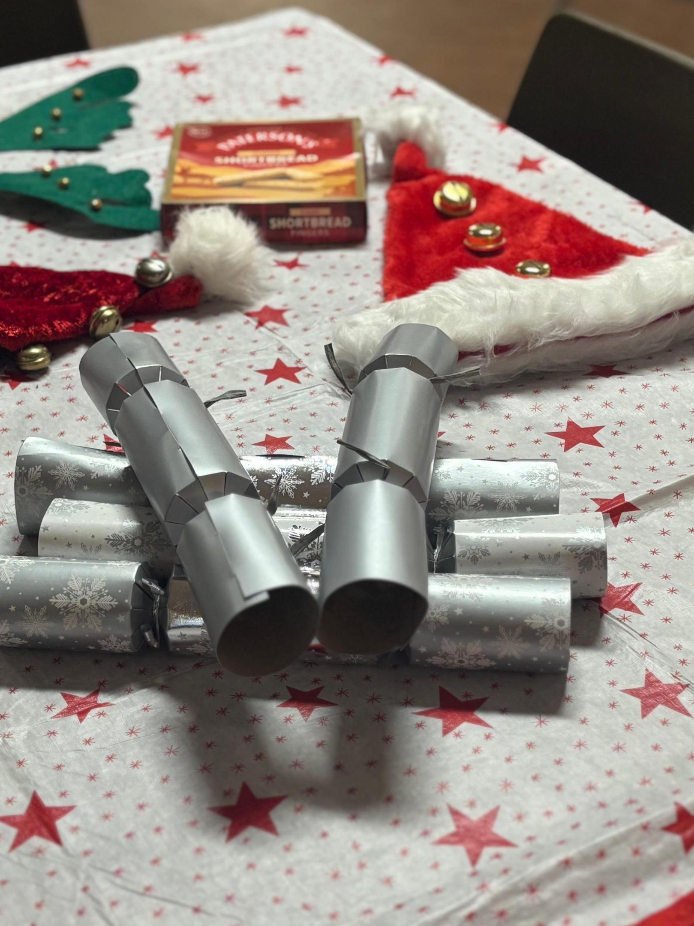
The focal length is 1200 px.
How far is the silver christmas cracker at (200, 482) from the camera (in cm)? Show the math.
Edges: (115, 332), (284, 668)
Physical size ≈ 21.4 cm
Apparent size = √((284 − 115)² + (668 − 332)²) = 376 px
Distance from the camera = focal length × physical size ÷ apparent size = 1200 × 21.4 ÷ 376 = 68.3 cm
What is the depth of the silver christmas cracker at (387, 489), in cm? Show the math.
Edges: (406, 324), (365, 653)
Physical size ≈ 18.2 cm
Apparent size = √((406 − 365)² + (653 − 324)²) = 332 px
Distance from the camera = focal length × physical size ÷ apparent size = 1200 × 18.2 ÷ 332 = 65.8 cm
